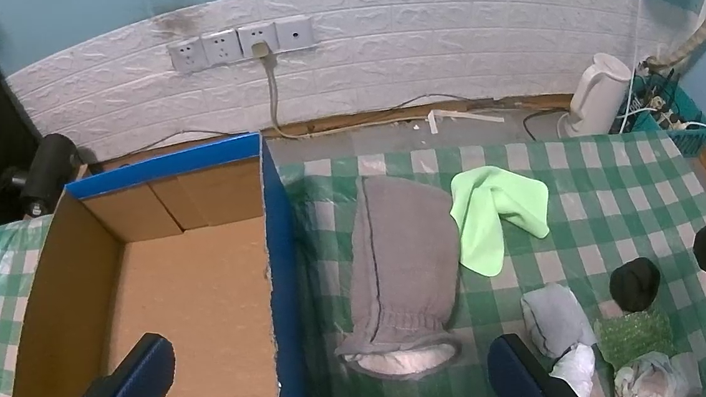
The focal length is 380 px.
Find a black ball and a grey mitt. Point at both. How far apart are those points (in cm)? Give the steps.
Black ball: pixel (634, 283), depth: about 28.4 cm
Grey mitt: pixel (403, 273), depth: about 29.5 cm
Gap across the image: about 24.1 cm
Depth gap = 29.5 - 28.4 = 1.1 cm
Total distance = sqrt(gap across the image^2 + depth gap^2) = sqrt(24.1^2 + 1.1^2) = 24.1 cm
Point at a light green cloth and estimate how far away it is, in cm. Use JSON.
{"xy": [497, 211], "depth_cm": 36.8}
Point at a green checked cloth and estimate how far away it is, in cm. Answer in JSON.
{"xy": [612, 192], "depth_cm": 39.1}
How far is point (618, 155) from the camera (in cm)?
40.8
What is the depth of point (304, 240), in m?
0.37
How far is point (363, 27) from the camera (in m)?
0.79
